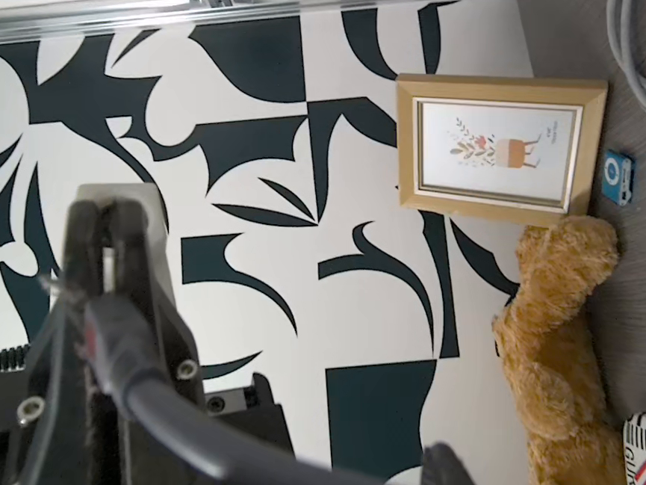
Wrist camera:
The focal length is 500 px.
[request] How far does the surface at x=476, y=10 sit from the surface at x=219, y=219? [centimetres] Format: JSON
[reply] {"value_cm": 44.5}
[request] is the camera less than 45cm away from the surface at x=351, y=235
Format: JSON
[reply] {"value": false}
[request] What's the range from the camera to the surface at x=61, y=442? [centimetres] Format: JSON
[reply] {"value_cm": 9.3}
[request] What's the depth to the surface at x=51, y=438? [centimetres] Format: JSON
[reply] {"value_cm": 9.4}
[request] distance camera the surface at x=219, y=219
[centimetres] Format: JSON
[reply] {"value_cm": 64.9}
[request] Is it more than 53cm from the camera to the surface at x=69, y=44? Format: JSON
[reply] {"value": true}
